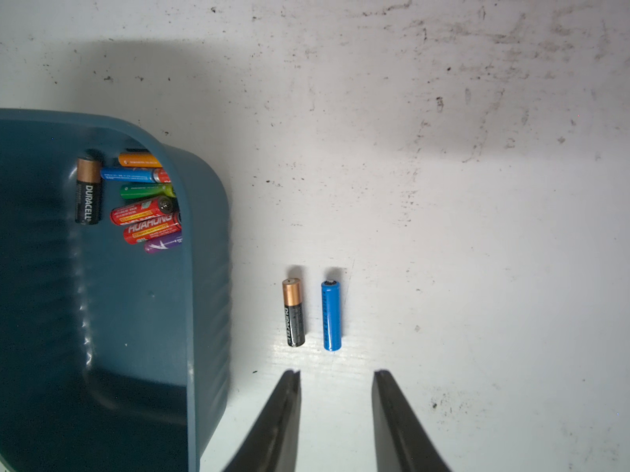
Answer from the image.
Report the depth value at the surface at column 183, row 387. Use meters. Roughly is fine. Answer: 0.24 meters
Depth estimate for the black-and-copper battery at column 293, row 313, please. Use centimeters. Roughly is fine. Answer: 20 centimeters
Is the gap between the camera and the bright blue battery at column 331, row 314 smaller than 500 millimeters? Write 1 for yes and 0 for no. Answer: 1
